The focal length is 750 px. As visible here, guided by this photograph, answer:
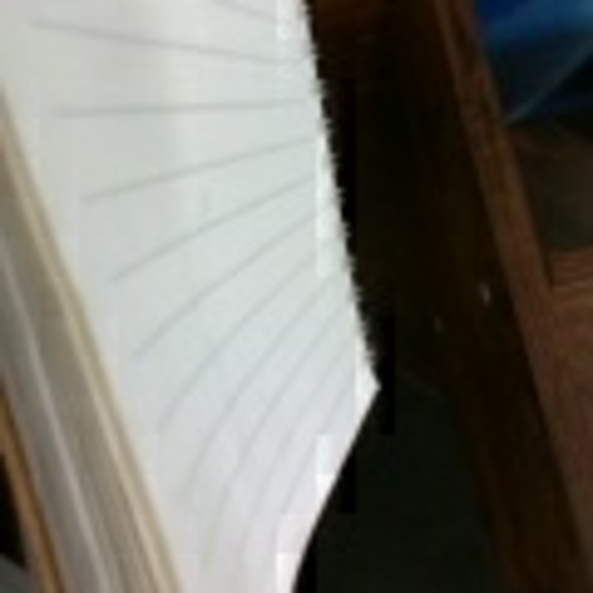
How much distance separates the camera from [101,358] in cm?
6.6

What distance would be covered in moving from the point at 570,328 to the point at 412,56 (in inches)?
4.73

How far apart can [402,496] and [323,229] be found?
54.2 cm

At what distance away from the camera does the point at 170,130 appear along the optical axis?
96mm

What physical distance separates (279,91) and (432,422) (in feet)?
1.79

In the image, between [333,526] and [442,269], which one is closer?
[442,269]

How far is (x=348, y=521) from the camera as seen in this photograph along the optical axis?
68.7 centimetres

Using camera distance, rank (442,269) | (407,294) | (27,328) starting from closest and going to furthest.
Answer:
(27,328) < (442,269) < (407,294)

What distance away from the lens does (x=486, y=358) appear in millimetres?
276

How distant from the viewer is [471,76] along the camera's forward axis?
0.779 ft

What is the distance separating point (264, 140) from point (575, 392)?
13.7 cm

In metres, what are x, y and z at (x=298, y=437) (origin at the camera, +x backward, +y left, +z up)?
(-0.133, 0.004, -0.021)

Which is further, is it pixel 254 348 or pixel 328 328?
pixel 328 328

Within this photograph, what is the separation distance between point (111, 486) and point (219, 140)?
62mm

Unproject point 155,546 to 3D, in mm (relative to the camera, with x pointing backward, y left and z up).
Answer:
(-70, 15, -21)

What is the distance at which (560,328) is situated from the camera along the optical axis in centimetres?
22.8

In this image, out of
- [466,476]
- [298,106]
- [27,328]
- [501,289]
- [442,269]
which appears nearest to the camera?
[27,328]

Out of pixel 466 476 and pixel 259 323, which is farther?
pixel 466 476

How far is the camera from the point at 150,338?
0.08 m

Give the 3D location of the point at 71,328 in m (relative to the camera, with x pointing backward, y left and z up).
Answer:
(-0.064, 0.021, -0.001)

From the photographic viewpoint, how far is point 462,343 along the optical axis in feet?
1.01

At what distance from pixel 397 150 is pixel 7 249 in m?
0.31

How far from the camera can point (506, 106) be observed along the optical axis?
34.9 cm
